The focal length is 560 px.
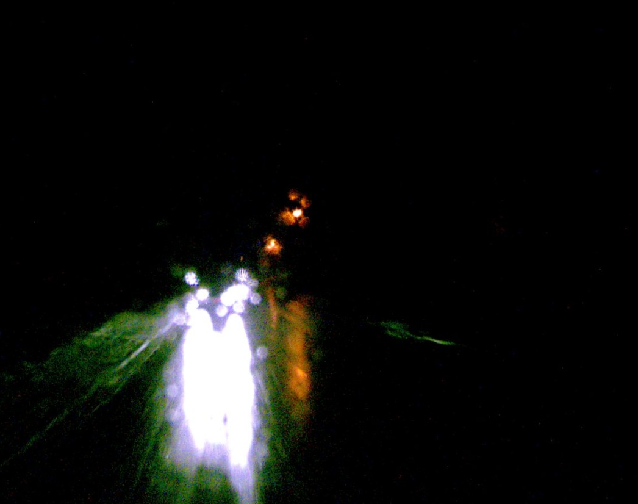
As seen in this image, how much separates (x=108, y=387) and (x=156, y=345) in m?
5.28

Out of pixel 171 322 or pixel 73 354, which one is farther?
pixel 171 322

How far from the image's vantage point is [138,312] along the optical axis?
21412 millimetres

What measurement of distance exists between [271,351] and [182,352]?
2.00 meters

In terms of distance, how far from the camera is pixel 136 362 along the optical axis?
34.2 feet

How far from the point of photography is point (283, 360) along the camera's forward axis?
11.0 metres

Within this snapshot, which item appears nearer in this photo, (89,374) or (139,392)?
(139,392)

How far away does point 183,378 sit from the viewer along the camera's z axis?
8925mm

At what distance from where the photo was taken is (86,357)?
33.9 ft

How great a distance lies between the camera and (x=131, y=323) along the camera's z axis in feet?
57.7

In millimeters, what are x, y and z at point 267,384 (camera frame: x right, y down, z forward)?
(-783, 2048, 8566)

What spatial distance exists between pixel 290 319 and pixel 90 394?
13.7 meters

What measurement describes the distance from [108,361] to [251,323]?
926 cm

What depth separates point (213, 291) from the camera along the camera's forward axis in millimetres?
25318

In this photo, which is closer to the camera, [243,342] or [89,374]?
[89,374]

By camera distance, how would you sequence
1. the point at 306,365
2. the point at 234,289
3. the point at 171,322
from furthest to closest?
the point at 234,289
the point at 171,322
the point at 306,365

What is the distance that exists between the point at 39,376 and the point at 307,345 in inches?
256

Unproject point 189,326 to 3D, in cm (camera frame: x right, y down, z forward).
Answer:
(-430, 248, 1825)

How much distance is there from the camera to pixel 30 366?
8762 mm

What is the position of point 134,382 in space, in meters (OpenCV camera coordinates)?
(-2.96, 2.10, 8.59)

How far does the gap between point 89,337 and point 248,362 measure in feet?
15.9

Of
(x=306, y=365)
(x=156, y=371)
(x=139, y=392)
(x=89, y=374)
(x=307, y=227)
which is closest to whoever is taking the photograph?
(x=139, y=392)

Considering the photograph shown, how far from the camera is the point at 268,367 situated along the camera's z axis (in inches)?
399
